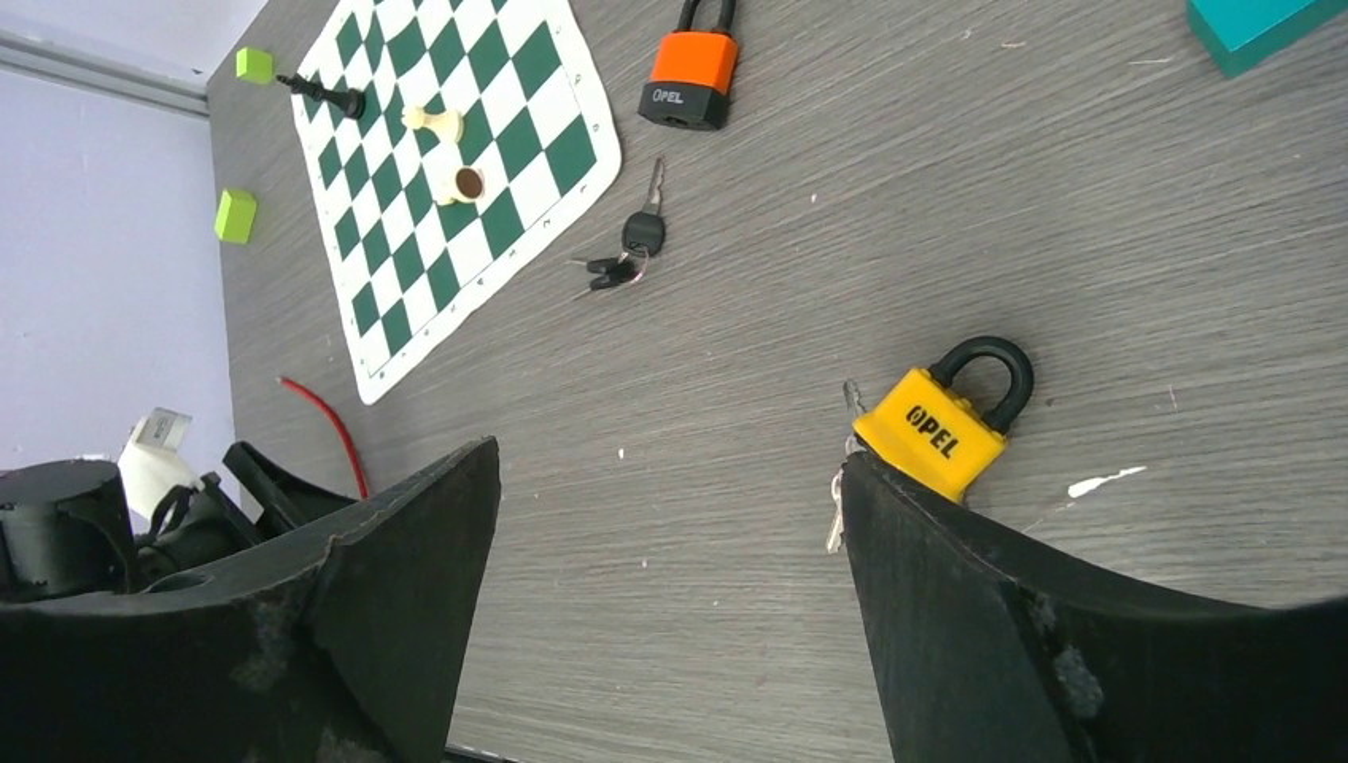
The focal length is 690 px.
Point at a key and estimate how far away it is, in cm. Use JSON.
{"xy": [643, 229], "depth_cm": 36.7}
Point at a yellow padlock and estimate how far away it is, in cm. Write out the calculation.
Pixel: (924, 429)
Edge pixels: (912, 371), (1004, 449)
Size in pixels = √((1004 - 912)² + (449 - 371)²) = 121 px
Physical size ≈ 4.3 cm
Depth = focal length × physical size / size in pixels = 690 × 4.3 / 121 = 24.5 cm
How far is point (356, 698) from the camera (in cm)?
8.6
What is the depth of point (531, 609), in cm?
44.4
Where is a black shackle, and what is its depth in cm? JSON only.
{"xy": [999, 348], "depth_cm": 25.3}
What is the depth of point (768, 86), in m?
0.328
